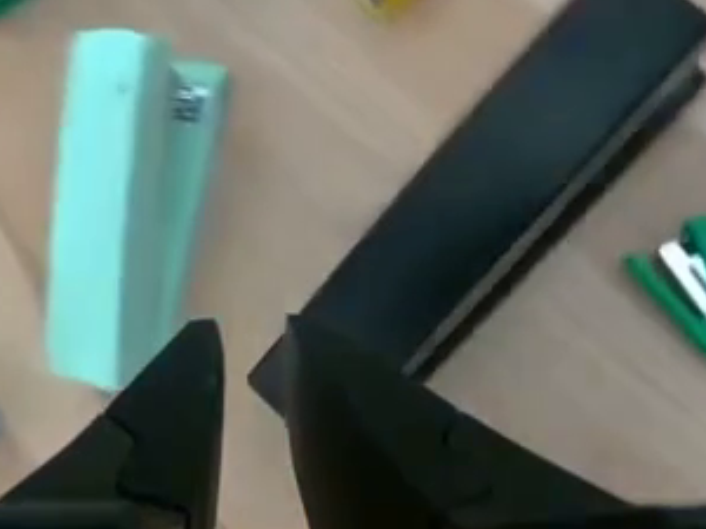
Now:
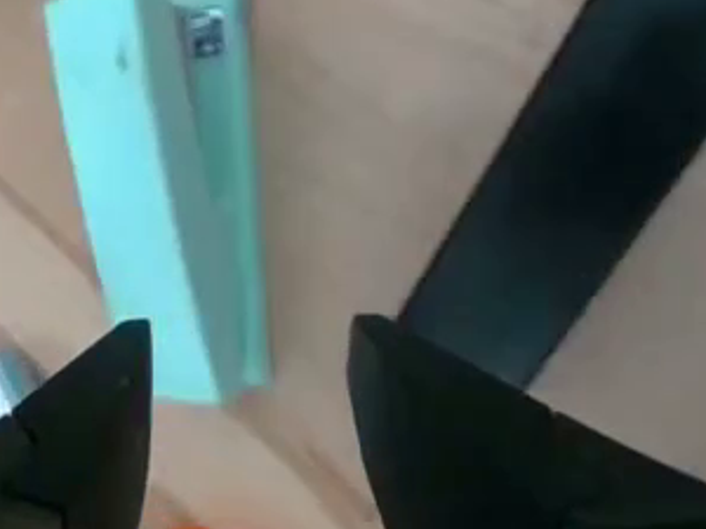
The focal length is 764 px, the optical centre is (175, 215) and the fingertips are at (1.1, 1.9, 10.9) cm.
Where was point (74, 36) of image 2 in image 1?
[91, 57]
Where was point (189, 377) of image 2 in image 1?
[96, 366]
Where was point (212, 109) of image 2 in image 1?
[178, 158]
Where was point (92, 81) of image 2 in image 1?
[95, 94]
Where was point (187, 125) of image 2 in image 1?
[156, 159]
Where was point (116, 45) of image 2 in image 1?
[121, 74]
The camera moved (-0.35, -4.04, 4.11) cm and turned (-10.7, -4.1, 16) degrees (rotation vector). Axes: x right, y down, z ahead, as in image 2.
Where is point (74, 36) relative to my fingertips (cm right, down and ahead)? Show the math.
In image 1: (91, 57)
Lens distortion: small
Without the rotation = (91, 57) rotated by (10.7, 4.1, -16) degrees = (80, -72)
Disparity in y = -72 - 36 = -108 px
Pixels from centre = -72 - 215 = -287 px
Depth = (focal length * move down - pixels from centre * move ahead) / disparity = (764 * (-4.04) - (-287) * 4.11) / (-108) = (-3086.56 - (-1179.57)) / (-108) = -1906.99 / (-108) = 17.7 cm
Right of the camera = (x - centre x) * depth / focal length = (74 - 175) * 17.7 / 764 = -2.3 cm
Down from the camera = (y - centre y) * depth / focal length = (36 - 215) * 17.7 / 764 = -4.1 cm
From the fingertips = (right, down, depth) - fingertips = (-2.3, -4.1, 17.7) - (1.1, 1.9, 10.9) = (-3.4, -6.0, 6.8) cm
Between the fingers? no
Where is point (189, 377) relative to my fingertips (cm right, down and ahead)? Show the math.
In image 1: (96, 366)
Lens distortion: small
Without the rotation = (96, 366) rotated by (10.7, 4.1, -16) degrees = (175, 231)
Disparity in y = 231 - 377 = -146 px
Pixels from centre = 231 - 215 = 16 px
Depth = (focal length * move down - pixels from centre * move ahead) / disparity = (764 * (-4.04) - 16 * 4.11) / (-146) = (-3086.56 - 65.76) / (-146) = -3152.32 / (-146) = 21.6 cm
Right of the camera = (x - centre x) * depth / focal length = (189 - 175) * 21.6 / 764 = 0.4 cm
Down from the camera = (y - centre y) * depth / focal length = (377 - 215) * 21.6 / 764 = 4.6 cm
From the fingertips = (right, down, depth) - fingertips = (0.4, 4.6, 21.6) - (1.1, 1.9, 10.9) = (-0.7, 2.7, 10.7) cm
Between the fingers? no
